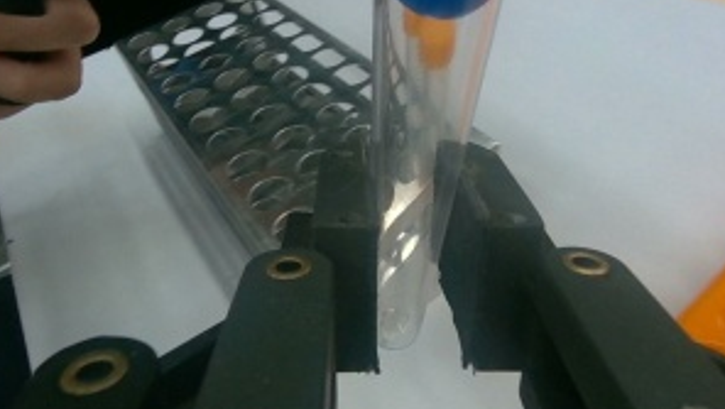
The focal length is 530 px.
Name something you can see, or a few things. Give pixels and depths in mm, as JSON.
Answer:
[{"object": "tube", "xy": [424, 118], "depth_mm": 70}]

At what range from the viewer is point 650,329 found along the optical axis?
6.1 centimetres

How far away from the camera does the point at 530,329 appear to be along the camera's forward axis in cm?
8.0

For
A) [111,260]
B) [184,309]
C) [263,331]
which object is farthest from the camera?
[111,260]

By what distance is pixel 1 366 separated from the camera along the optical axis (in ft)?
1.012

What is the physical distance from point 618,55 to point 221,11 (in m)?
0.269

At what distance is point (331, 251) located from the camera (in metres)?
0.078

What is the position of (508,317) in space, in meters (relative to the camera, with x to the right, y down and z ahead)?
(0.022, 0.017, 0.082)

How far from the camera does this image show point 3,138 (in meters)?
0.419

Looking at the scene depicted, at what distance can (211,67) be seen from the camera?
296 mm

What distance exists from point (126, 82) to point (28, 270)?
7.66 inches

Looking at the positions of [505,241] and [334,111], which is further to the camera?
[334,111]

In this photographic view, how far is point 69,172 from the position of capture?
14.70 inches

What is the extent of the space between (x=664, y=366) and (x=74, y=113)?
18.21 inches

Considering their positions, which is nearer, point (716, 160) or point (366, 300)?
point (366, 300)

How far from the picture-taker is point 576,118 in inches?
12.75

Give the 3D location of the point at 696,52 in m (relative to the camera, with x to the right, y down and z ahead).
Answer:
(0.223, -0.101, 0.348)
